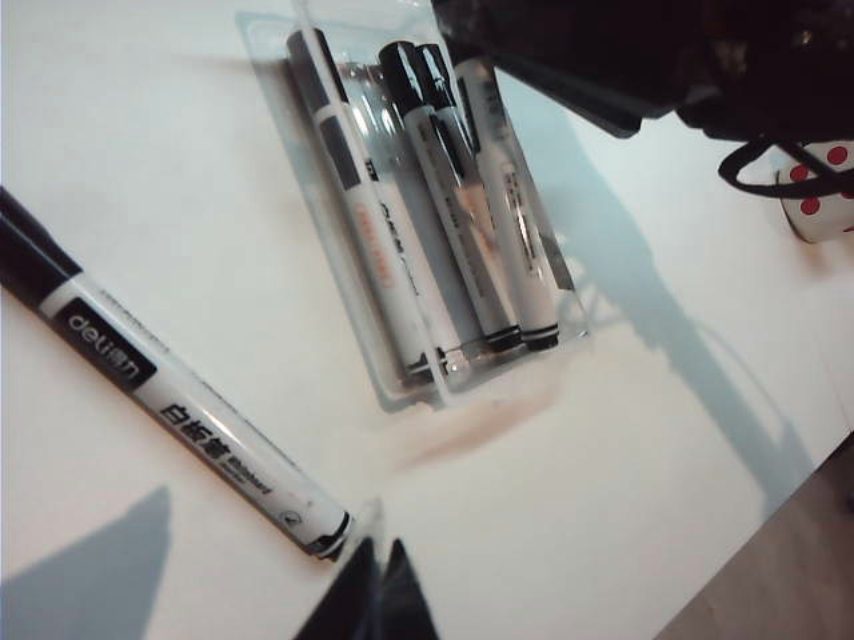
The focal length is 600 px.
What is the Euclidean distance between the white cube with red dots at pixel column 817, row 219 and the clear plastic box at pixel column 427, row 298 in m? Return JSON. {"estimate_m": 0.491}
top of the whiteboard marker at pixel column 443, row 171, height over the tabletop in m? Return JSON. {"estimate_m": 0.024}
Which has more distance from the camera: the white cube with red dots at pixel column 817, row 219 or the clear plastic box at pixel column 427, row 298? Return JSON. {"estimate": "white cube with red dots"}
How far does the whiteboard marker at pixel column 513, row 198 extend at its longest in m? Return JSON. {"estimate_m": 0.118}
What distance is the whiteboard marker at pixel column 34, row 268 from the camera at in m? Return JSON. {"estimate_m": 0.156}
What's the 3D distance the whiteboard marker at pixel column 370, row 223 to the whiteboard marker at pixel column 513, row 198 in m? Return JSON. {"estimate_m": 0.058}
